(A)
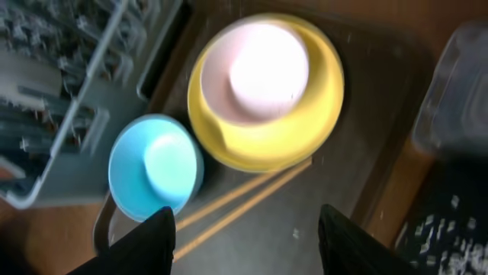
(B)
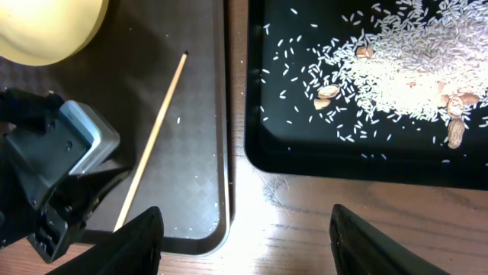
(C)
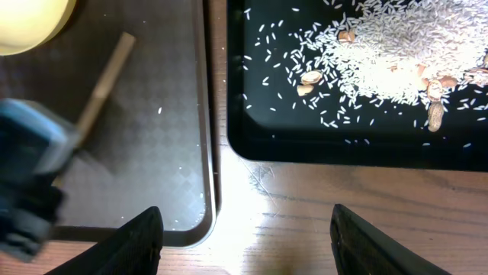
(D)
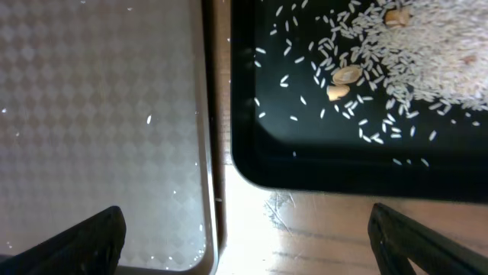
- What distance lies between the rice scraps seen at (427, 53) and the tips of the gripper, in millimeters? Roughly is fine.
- Approximately 167 millimetres
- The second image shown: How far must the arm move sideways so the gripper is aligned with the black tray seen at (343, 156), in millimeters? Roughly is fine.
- Right: 102 millimetres
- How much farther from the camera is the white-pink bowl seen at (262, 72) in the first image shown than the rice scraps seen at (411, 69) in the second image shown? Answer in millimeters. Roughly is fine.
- 85 millimetres
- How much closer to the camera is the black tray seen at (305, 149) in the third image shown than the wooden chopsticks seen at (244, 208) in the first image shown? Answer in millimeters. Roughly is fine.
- 45 millimetres
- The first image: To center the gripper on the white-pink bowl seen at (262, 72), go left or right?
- Right
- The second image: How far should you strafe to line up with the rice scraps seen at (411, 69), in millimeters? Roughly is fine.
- Right: 154 millimetres
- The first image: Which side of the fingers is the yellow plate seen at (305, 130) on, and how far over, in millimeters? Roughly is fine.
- Right: 72 millimetres
